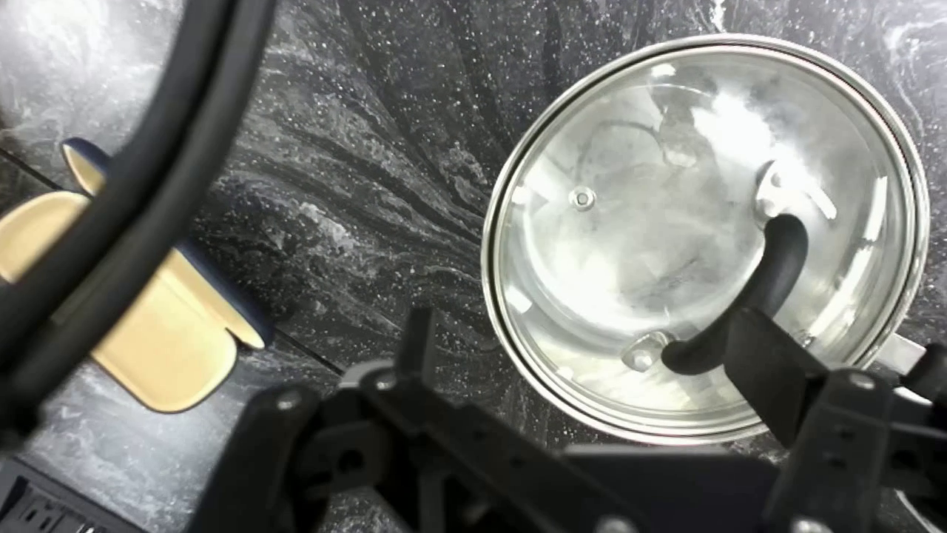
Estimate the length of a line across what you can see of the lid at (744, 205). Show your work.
Real span ~ 16.7 cm
Edge pixels: (511, 351), (882, 120)
Span in pixels = sqrt((882 - 511)**2 + (351 - 120)**2) = 437 px
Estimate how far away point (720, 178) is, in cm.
30.3
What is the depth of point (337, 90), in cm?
30.8
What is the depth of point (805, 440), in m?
0.090
